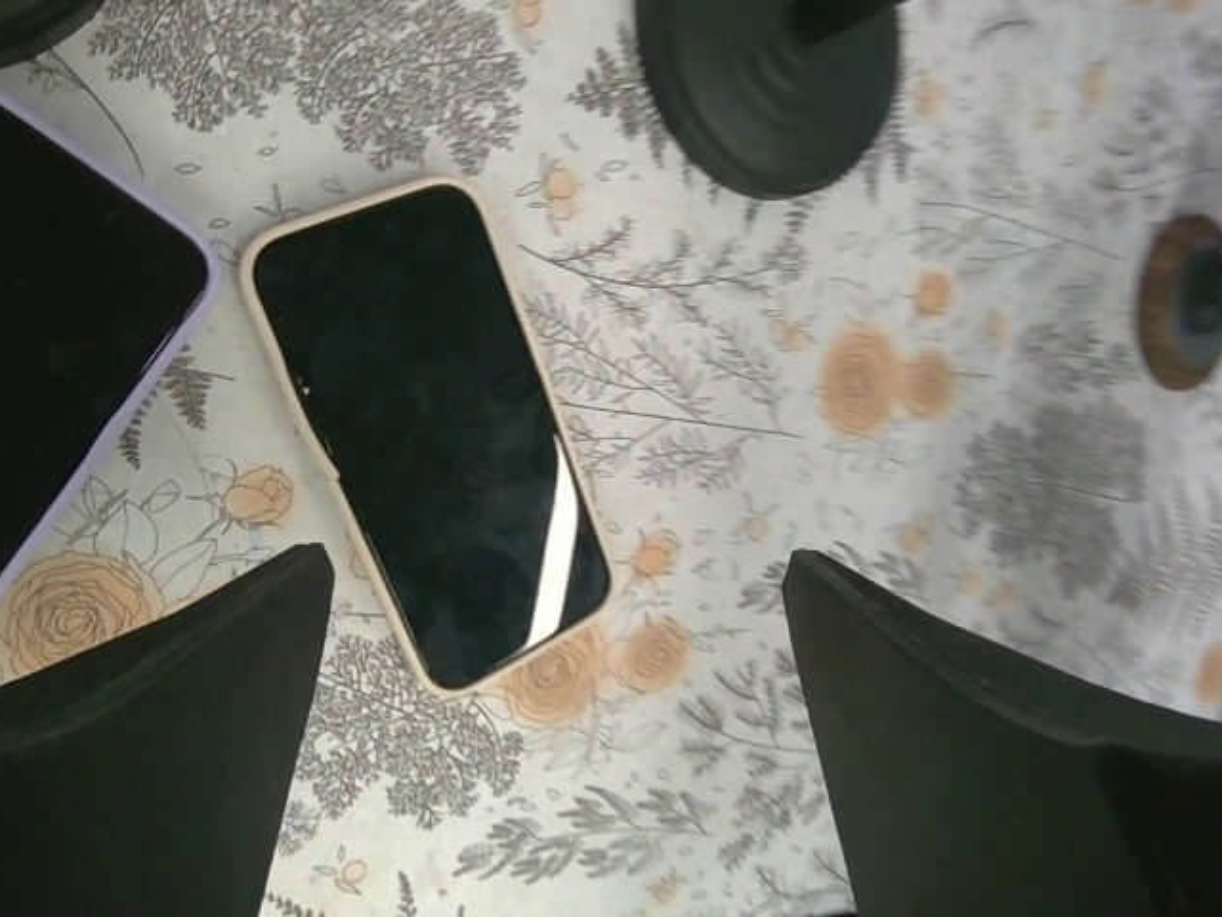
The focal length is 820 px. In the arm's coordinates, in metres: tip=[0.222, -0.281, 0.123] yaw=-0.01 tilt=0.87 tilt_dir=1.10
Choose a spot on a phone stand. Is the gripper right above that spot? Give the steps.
Phone stand: at (774, 71)
Spot straight below the gripper: (395, 491)
Error right in the image ~ 0.134 m
Error up in the image ~ 0.138 m
Image right, in the arm's axes = (cos(yaw), sin(yaw)) = (cos(-0.01), sin(-0.01)) = (1.000, -0.010)
Image up, in the arm's axes = (-sin(yaw), cos(yaw)) = (0.010, 1.000)
Move = error right * image right + error up * image up = 0.134 * (1.000, -0.010) + 0.138 * (0.010, 1.000) = (0.135, 0.137) m
New position = tip + move = (0.222, -0.281) + (0.135, 0.137) = (0.357, -0.144) m
Length of the move = sqrt(0.135**2 + 0.137**2) = 0.192 m
Lined up (within 0.02 m)? 0.192 >= 0.02, so no
